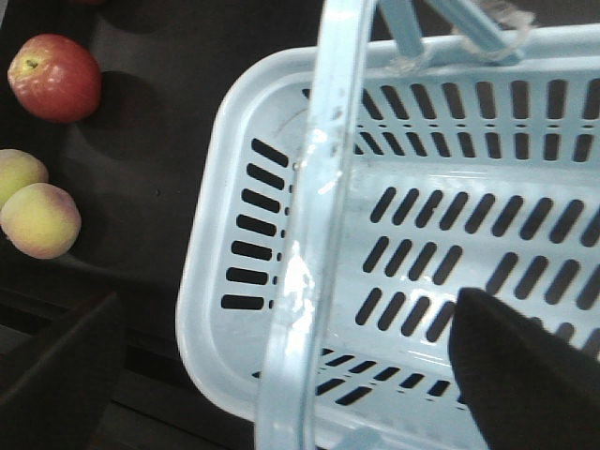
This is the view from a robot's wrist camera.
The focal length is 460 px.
Which one is deeper in the image, the handle located at <320, 187> or pixel <217, 290>?
pixel <217, 290>
Does pixel <499, 49> appear closer to the camera than pixel <417, 121> in this picture? Reply YES or NO.
YES
what depth is pixel <17, 283> at
[meters] Just the number.
0.550
Does pixel <454, 382> lie beyond 0.7 metres of the camera? Reply YES or NO.
NO
How far is pixel <377, 376> from me, looking through this camera? [meters] Just the number.
0.295
How far are pixel <17, 283> and the handle located at <320, 187> from each other? [meters] Just the number.
0.547
Give me the depth of pixel <479, 164>. [meters] Just the number.
0.334
